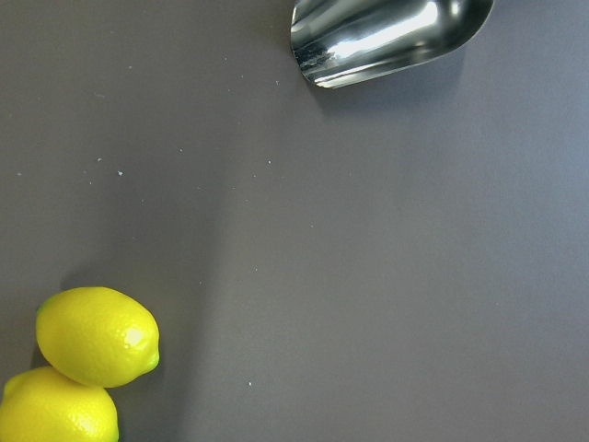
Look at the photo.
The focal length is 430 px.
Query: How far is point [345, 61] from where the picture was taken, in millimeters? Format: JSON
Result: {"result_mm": 324}
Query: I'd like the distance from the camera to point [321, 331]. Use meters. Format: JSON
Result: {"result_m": 0.351}
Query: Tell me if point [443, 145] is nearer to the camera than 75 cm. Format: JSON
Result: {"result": true}
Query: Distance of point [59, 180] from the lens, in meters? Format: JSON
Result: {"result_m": 0.340}
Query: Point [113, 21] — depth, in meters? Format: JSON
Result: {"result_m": 0.333}
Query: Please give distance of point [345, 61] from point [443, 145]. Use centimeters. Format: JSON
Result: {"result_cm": 10.3}
